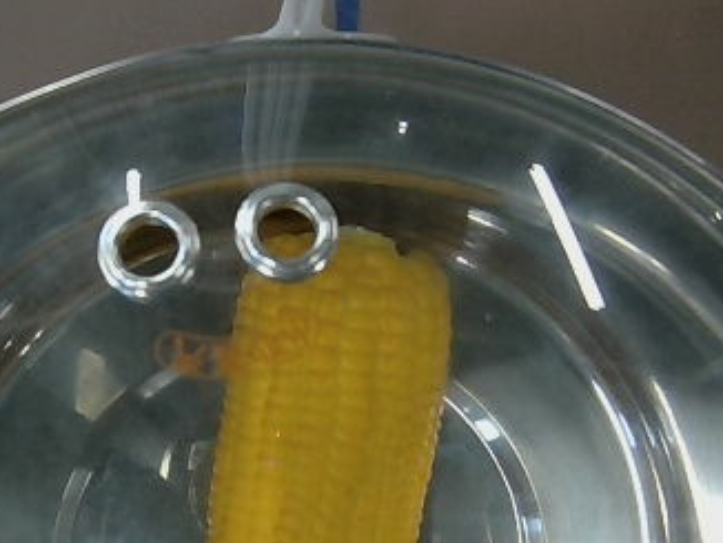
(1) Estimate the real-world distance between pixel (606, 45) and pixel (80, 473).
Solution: About 19.8 centimetres apart.
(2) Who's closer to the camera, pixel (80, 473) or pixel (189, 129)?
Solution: Pixel (189, 129) is the nearer one.
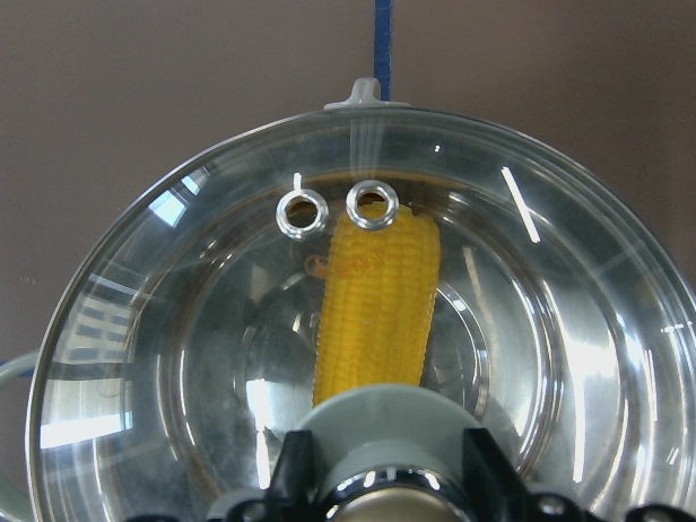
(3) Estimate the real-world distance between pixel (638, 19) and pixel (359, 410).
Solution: About 29.4 centimetres apart.
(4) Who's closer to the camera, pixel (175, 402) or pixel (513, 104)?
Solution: Pixel (175, 402) is the nearer one.
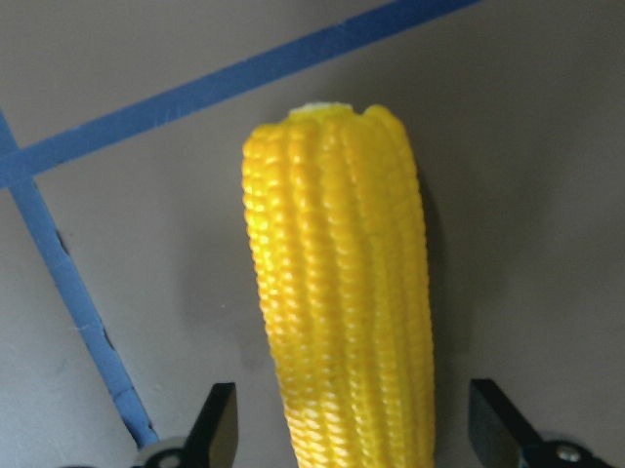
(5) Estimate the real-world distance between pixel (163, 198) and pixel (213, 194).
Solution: About 1.8 centimetres apart.
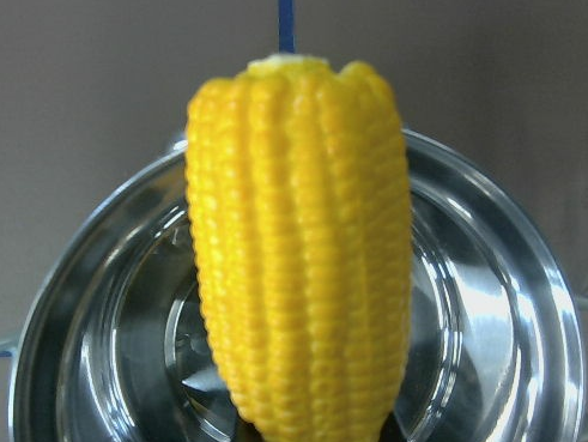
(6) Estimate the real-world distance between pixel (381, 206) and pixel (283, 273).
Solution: About 2.6 centimetres apart.
